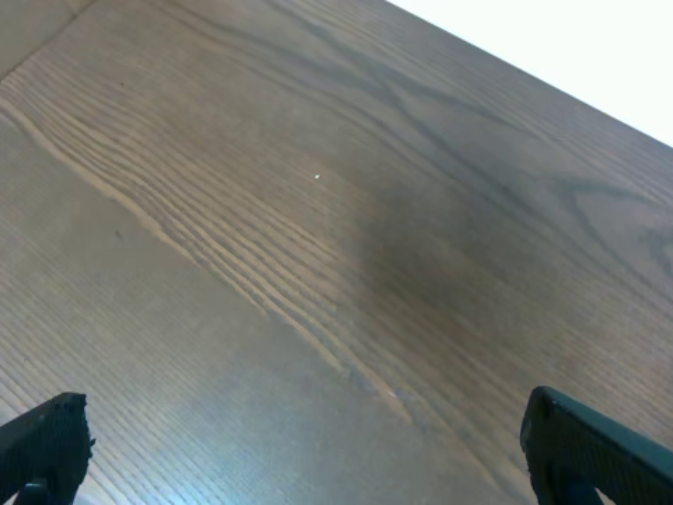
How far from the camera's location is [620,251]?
0.42 meters

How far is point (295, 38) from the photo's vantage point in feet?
1.59

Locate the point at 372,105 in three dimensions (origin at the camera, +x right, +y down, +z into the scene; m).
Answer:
(0.034, -0.146, 0.459)

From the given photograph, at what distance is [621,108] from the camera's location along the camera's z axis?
459mm

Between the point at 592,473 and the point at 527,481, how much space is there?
31.4 cm

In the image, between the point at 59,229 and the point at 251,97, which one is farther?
the point at 251,97

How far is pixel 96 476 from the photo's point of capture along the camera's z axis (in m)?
0.32

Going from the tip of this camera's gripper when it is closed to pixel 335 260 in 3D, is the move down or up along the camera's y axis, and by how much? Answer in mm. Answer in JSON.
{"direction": "up", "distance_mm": 27}

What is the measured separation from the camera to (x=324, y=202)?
1.368 feet

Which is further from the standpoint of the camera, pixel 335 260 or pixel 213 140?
pixel 213 140

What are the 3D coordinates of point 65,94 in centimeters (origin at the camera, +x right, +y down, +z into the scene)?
(-27.9, -16.2, 44.1)

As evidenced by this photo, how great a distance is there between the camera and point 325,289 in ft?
1.27

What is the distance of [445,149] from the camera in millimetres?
446

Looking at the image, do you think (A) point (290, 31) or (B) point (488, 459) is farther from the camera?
(A) point (290, 31)

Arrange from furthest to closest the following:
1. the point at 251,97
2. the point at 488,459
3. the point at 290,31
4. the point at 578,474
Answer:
the point at 290,31 → the point at 251,97 → the point at 488,459 → the point at 578,474

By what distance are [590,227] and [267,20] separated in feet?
1.27

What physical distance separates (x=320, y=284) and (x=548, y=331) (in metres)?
0.19

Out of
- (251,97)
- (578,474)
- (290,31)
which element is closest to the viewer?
(578,474)

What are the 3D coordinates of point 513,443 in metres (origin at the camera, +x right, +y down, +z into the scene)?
(0.133, 0.145, 0.356)

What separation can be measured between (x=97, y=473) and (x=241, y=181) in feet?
0.88

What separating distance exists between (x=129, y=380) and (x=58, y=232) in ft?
0.50

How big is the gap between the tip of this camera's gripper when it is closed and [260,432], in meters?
0.27

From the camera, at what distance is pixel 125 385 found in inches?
13.69

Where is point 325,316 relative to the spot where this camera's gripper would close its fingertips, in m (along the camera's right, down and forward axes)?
(0.000, 0.019, 0.285)

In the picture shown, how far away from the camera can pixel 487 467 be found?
348mm

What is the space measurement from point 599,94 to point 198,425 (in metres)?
0.47

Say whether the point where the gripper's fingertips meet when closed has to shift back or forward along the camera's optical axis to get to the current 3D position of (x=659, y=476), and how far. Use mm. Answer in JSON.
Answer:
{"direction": "back", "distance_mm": 29}
